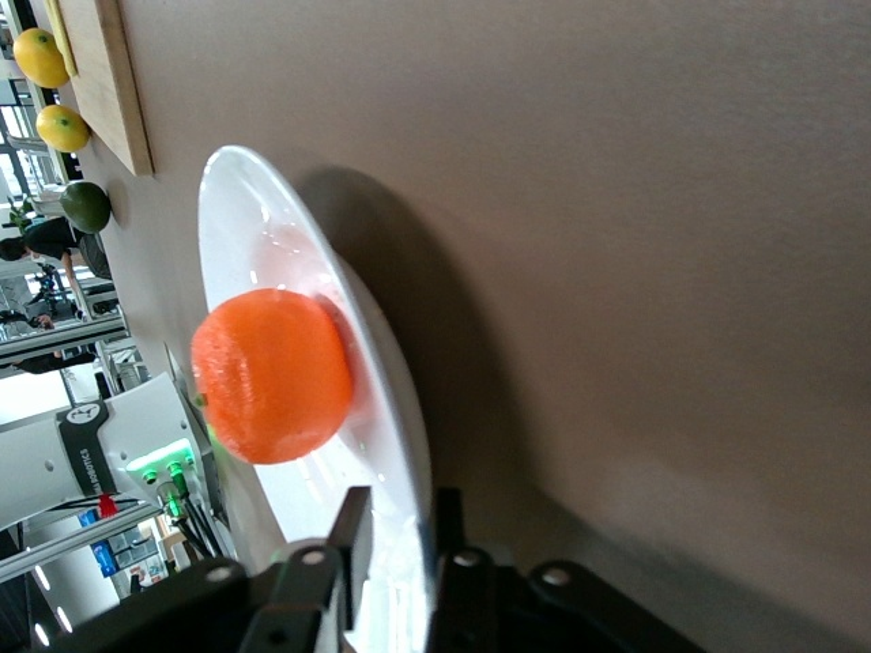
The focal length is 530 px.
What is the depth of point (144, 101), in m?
0.433
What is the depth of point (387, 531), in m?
0.206
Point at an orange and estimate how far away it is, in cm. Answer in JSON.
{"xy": [267, 353], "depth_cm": 18.2}
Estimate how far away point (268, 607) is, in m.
0.096
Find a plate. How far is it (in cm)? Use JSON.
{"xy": [261, 238], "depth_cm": 22.2}
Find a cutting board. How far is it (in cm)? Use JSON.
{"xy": [104, 85], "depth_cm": 48.4}
